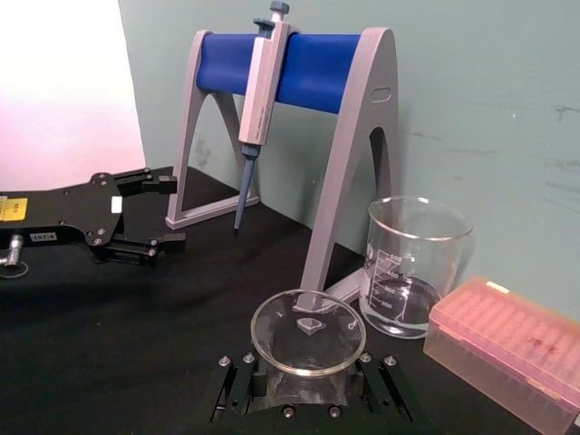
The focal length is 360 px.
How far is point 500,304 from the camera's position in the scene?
0.321m

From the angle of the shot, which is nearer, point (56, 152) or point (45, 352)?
point (45, 352)

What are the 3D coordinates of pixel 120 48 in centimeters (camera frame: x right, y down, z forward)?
(-42.6, -43.1, 90.0)

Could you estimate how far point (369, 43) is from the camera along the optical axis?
28.5 cm

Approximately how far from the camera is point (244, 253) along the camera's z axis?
48.4 centimetres

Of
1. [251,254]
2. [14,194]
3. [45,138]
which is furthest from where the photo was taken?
[45,138]

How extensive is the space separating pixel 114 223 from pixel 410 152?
30.7cm

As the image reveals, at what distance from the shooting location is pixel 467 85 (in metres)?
0.330

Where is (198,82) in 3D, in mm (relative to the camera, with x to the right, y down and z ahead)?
(-119, -182, 476)

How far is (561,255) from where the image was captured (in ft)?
1.019

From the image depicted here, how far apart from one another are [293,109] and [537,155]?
0.317 m

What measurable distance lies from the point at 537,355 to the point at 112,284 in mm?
421

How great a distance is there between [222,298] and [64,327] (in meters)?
0.156

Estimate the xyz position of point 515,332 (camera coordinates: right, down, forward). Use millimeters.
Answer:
(187, 94, 290)

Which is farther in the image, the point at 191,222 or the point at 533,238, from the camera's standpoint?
the point at 191,222

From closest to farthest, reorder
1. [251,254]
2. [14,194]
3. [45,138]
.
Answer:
[14,194] < [251,254] < [45,138]

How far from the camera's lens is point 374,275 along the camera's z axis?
341mm

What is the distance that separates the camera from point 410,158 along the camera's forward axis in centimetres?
39.6

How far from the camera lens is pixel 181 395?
0.941ft

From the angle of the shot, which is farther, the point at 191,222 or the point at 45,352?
the point at 191,222

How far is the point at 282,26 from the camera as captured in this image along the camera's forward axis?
0.338 metres

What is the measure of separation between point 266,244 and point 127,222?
0.227m

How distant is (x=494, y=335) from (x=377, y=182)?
0.178 m
